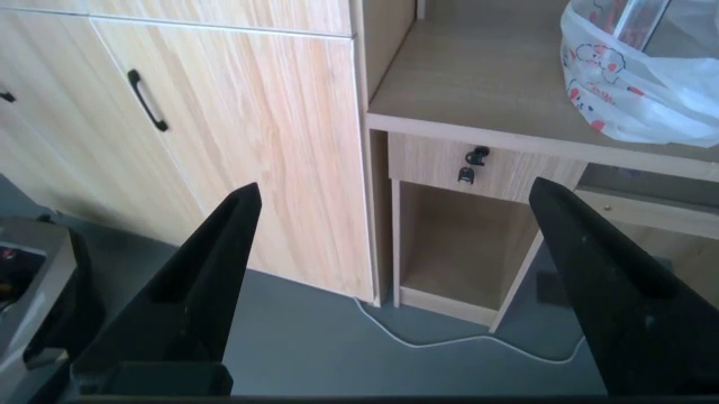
depth to the bag at <640, 77> = 41.7 cm
farthest of the spot at <333, 189> and the spot at <214, 38> = the spot at <333, 189>
lens-to-spot at <252, 101> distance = 56.5 cm
the spot at <488, 293> rearward offset from the spot at <658, 40> = 37.6 cm
excess range of the spot at <62, 94> relative to the spot at <677, 170> = 24.2 cm
3D distance between the bag at <640, 77> and the spot at <658, 40> = 20.4 cm
